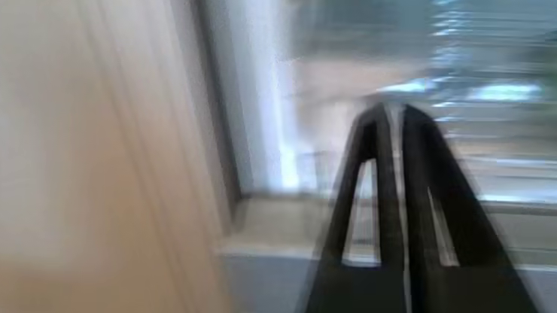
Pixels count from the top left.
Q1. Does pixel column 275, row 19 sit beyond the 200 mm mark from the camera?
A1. yep

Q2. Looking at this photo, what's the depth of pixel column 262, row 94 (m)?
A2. approx. 0.392 m

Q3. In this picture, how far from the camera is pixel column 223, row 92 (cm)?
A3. approx. 39.4 cm

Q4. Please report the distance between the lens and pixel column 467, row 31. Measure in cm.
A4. approx. 37.4 cm

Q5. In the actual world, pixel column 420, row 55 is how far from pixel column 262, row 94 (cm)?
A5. approx. 13.3 cm

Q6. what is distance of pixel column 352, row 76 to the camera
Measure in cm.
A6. approx. 39.1 cm

